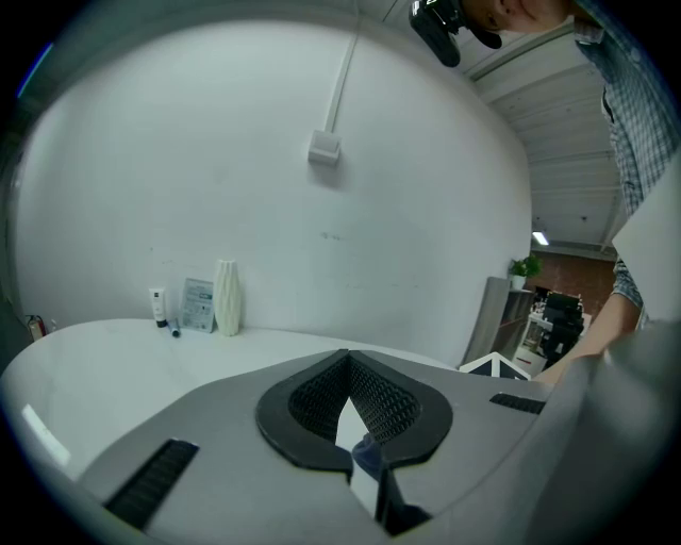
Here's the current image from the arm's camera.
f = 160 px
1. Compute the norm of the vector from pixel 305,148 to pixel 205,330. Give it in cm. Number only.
61.3
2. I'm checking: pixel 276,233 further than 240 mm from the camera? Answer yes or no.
Yes
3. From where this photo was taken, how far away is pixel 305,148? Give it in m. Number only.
0.411
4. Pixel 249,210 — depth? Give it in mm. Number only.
401
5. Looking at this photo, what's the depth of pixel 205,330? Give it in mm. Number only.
361
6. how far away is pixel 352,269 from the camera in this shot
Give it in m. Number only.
0.521
